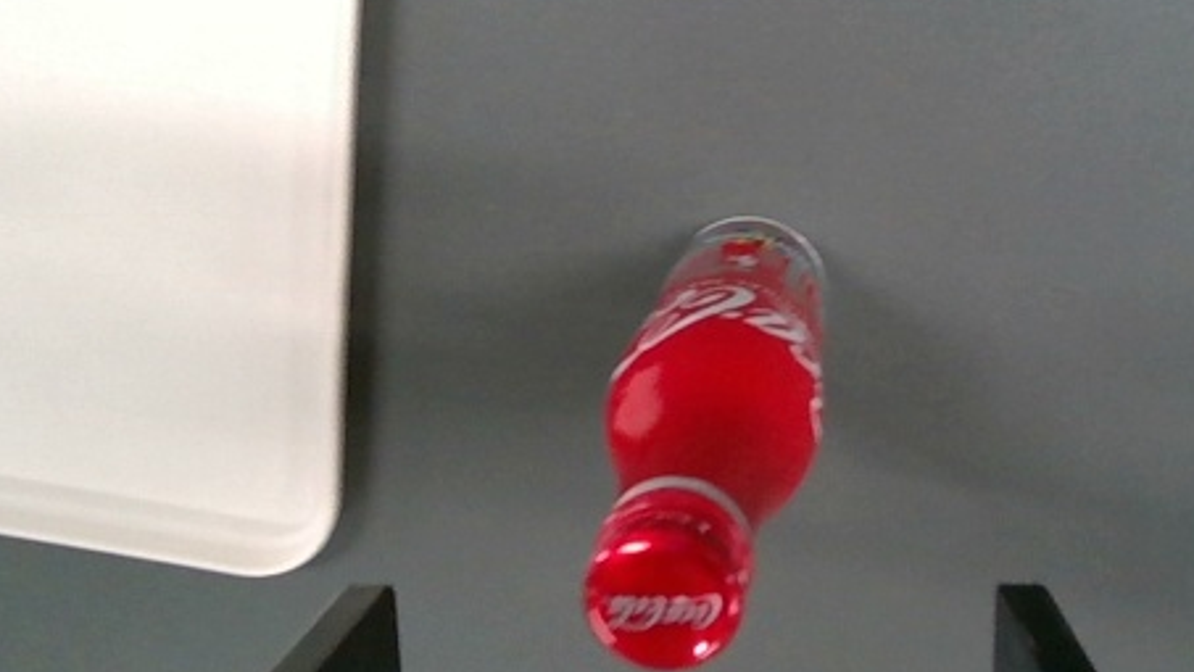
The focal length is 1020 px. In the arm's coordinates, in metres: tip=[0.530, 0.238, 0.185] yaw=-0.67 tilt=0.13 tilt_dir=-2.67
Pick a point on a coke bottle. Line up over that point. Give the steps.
Coke bottle: at (718, 399)
Where the gripper would land: (699, 543)
Error right in the image ≈ -0.001 m
Error up in the image ≈ 0.007 m
Image right, in the arm's axes = (cos(yaw), sin(yaw)) = (cos(-0.67), sin(-0.67)) = (0.784, -0.621)
Image up, in the arm's axes = (-sin(yaw), cos(yaw)) = (0.621, 0.784)
Move = error right × image right + error up × image up = -0.001 × (0.784, -0.621) + 0.007 × (0.621, 0.784) = (0.004, 0.006) m
New position = tip + move = (0.530, 0.238) + (0.004, 0.006) = (0.534, 0.244) m
Length of the move = √(0.004² + 0.006²) = 0.007 m
Lined up before moving (within 0.02 m)? 0.007 < 0.02, so yes
